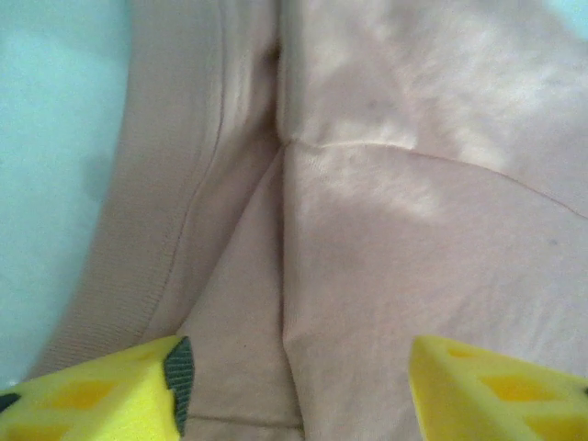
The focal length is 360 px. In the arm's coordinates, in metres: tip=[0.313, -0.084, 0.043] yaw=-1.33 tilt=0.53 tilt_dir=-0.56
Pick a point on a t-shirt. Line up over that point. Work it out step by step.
T-shirt: at (413, 238)
Going straight down, the gripper lands at: (275, 328)
Gap right in the image ≈ 0.056 m
Gap up in the image ≈ 0.024 m
Image right, in the arm's axes = (cos(yaw), sin(yaw)) = (cos(-1.33), sin(-1.33)) = (0.238, -0.971)
Image up, in the arm's axes = (-sin(yaw), cos(yaw)) = (0.971, 0.238)
Move = gap right · image right + gap up · image up = 0.056 · (0.238, -0.971) + 0.024 · (0.971, 0.238) = (0.037, -0.049) m
Goal = tip + move = (0.313, -0.084) + (0.037, -0.049) = (0.350, -0.133) m
Distance to move = √(0.037² + (-0.049)²) = 0.061 m
Lined up to begin with (within 0.02 m)? 0.061 ≥ 0.02, so no
